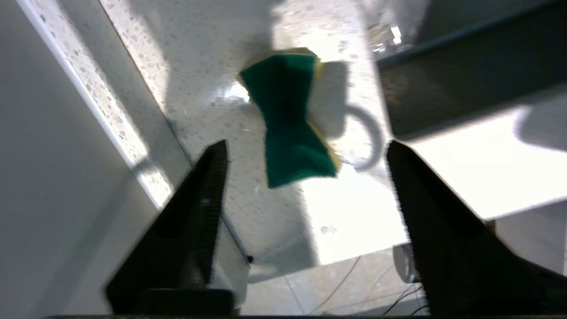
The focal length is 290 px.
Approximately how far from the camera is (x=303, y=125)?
209 mm

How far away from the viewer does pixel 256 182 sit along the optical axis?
24.4 cm

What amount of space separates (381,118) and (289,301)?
147.9cm

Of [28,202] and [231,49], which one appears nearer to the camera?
[28,202]

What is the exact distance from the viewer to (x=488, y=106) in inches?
8.81

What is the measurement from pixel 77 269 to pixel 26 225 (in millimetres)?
30

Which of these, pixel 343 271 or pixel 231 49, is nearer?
pixel 231 49

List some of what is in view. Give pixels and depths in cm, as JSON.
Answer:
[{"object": "sponge", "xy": [288, 133], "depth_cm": 20.6}]

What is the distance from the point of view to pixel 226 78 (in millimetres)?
208

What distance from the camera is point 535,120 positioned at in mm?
224

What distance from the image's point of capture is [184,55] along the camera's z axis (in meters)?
0.202

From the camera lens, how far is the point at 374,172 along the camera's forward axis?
9.40 inches

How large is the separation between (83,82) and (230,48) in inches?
3.65

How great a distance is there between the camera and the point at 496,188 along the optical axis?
0.247 m

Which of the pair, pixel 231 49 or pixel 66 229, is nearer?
pixel 66 229

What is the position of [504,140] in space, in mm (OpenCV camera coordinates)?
(177, -18, 229)

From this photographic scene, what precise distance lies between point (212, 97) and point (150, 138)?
53 mm

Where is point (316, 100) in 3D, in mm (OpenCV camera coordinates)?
(24, -47, 214)
